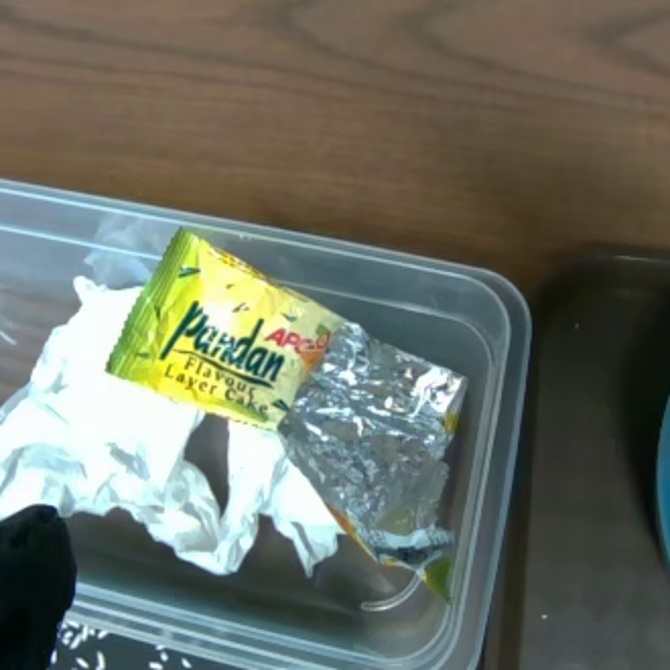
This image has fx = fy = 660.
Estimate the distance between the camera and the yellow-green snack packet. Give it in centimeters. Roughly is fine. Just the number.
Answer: 24
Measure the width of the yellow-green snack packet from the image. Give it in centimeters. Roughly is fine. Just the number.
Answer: 6
